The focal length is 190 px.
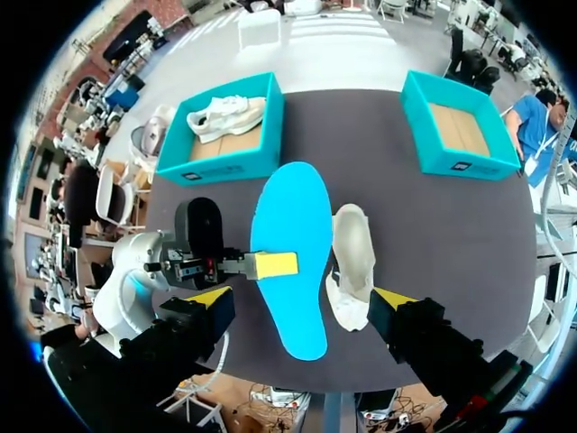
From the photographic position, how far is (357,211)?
0.35m

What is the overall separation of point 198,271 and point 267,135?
1.129 ft

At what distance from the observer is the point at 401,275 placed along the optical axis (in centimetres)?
41.8

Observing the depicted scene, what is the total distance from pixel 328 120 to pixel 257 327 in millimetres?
639

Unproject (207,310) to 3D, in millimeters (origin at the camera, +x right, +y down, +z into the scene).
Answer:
(-44, 42, 74)

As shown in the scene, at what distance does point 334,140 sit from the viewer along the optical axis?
1.658ft

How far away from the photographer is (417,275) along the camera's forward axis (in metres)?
0.41

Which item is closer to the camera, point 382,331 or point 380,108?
point 382,331

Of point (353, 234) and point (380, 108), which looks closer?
point (353, 234)

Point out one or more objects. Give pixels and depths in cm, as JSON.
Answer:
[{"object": "insole", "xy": [294, 226], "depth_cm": 19.3}]

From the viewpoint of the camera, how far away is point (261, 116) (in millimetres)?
526

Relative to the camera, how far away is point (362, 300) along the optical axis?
0.34 m

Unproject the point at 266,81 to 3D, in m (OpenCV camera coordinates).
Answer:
(-0.110, -0.432, 0.462)

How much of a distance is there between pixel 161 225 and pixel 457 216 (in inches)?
38.82

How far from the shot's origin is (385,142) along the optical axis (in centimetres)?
47.9

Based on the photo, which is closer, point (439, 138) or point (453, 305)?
point (439, 138)

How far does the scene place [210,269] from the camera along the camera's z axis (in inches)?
7.37

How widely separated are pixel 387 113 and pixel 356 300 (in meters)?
0.55
